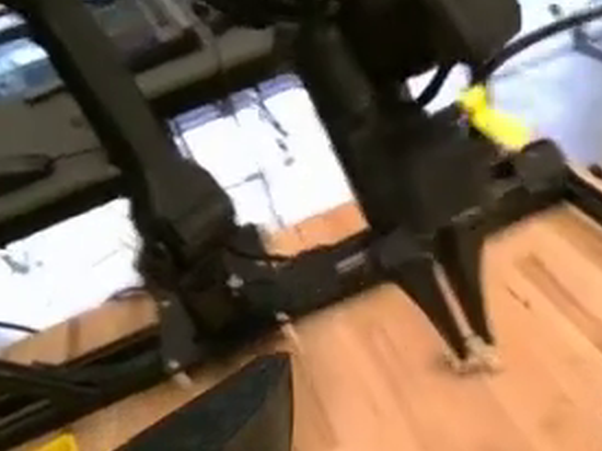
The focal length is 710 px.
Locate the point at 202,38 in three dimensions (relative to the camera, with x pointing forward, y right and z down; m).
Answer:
(1.083, -0.140, -0.275)

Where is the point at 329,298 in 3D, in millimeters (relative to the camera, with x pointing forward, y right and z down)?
(687, 30, 71)

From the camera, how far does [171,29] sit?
107.6cm

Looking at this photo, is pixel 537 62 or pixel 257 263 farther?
pixel 537 62

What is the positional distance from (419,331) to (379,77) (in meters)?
0.29

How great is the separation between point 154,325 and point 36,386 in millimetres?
125

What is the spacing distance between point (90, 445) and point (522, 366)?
37.5 cm

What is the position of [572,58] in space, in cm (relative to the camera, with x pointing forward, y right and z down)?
(302.5, 120.1, -74.0)

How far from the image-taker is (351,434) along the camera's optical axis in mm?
536

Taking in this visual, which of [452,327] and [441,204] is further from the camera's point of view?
[452,327]

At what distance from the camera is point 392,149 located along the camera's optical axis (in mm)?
378

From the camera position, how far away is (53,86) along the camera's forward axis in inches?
56.84

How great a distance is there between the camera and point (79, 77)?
0.56 m

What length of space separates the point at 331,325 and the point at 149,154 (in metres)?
0.22

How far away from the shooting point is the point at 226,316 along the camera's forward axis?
2.190 ft

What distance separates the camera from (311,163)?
9.498 ft

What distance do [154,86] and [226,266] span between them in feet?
1.38

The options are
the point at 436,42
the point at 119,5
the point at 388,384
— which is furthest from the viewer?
the point at 119,5

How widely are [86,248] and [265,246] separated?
226.1cm

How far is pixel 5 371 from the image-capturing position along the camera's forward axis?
0.64 meters

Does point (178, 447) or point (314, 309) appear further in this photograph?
point (314, 309)

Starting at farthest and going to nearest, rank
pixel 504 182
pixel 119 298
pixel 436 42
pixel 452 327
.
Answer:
1. pixel 119 298
2. pixel 504 182
3. pixel 452 327
4. pixel 436 42

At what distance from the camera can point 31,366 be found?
2.168ft
